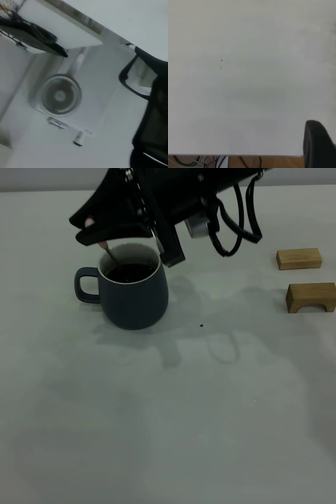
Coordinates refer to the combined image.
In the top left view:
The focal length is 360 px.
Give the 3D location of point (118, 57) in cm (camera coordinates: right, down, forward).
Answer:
(21.7, -16.6, 222.5)

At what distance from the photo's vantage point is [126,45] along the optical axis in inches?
87.97

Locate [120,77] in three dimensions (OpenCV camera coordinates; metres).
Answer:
(0.183, -0.033, 1.787)

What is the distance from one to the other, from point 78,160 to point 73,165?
48mm

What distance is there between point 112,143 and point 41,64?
71.5cm

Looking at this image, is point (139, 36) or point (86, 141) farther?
point (86, 141)

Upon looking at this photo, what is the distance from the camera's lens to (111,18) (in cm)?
56.8

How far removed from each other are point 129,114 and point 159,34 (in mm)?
1911

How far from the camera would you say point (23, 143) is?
228.2cm

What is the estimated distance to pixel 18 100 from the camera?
225.8 centimetres

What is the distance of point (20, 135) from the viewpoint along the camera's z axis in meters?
2.276

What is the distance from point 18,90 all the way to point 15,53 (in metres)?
0.235

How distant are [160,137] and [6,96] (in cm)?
98.5

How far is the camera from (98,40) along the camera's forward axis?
1.003 m

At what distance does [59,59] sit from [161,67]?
1.844ft

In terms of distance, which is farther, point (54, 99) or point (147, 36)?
point (54, 99)

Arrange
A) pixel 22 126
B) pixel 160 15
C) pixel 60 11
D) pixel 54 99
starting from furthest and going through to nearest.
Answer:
pixel 22 126
pixel 54 99
pixel 60 11
pixel 160 15

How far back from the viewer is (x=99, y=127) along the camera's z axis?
2229mm

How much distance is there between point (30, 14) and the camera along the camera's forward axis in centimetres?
109.7

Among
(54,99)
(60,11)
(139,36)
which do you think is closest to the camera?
(139,36)

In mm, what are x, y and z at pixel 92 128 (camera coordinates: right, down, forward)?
(51, 277, 2211)

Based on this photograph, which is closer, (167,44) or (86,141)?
(167,44)

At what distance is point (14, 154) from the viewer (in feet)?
7.450
